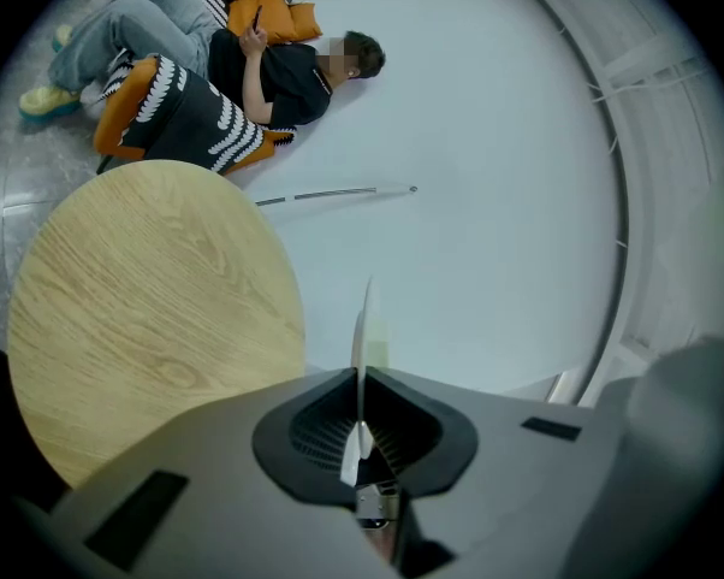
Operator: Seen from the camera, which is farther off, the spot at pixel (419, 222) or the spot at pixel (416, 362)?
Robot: The spot at pixel (416, 362)
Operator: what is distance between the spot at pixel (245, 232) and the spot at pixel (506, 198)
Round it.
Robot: 98 cm
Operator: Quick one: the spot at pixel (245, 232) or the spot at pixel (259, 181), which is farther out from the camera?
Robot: The spot at pixel (259, 181)
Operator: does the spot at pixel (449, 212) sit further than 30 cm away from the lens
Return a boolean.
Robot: True
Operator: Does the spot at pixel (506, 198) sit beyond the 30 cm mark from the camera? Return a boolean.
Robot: True
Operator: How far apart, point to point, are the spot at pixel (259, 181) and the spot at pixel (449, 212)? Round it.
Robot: 89 cm
